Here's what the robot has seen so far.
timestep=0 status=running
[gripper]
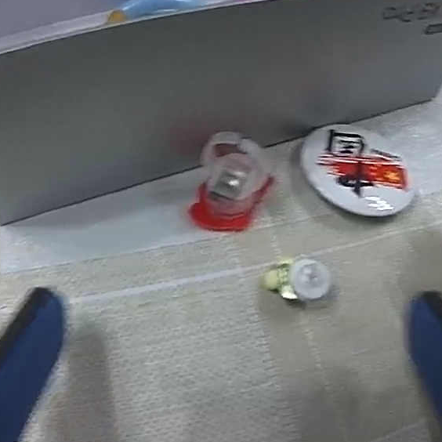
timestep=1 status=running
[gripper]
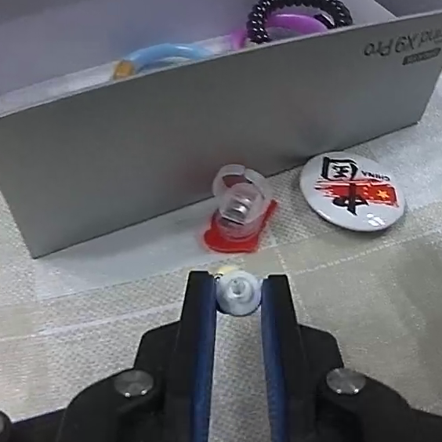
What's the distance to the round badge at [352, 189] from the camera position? 7.0 in
